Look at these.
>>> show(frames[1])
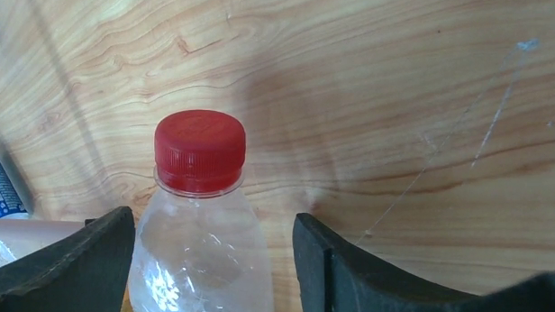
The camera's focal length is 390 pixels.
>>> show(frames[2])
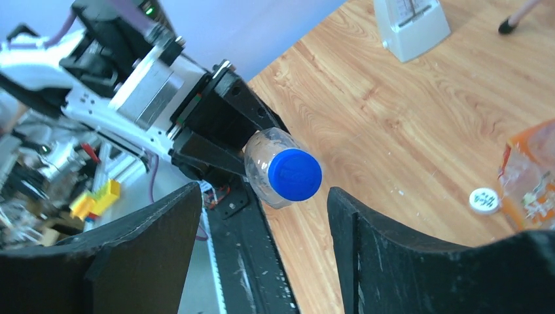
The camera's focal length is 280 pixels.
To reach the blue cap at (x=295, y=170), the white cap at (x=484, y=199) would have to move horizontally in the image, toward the left.
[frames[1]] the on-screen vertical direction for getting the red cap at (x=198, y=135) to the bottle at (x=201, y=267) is down
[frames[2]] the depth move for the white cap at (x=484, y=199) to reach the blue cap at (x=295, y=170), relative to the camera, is closer
